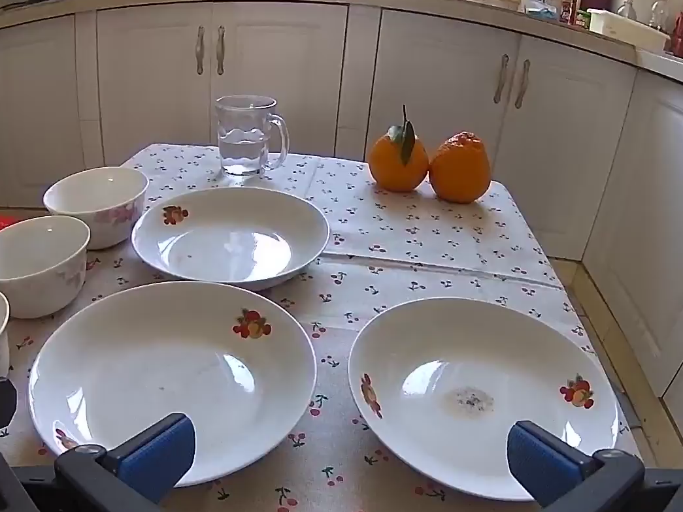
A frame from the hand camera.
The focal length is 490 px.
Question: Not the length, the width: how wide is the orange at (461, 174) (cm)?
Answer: 7.9cm.

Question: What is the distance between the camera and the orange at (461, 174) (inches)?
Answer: 23.1in.

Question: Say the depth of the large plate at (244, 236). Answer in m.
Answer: 0.473m.

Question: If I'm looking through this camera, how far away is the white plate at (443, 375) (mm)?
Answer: 334mm.

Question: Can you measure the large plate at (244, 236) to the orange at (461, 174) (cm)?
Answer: 28.7cm.

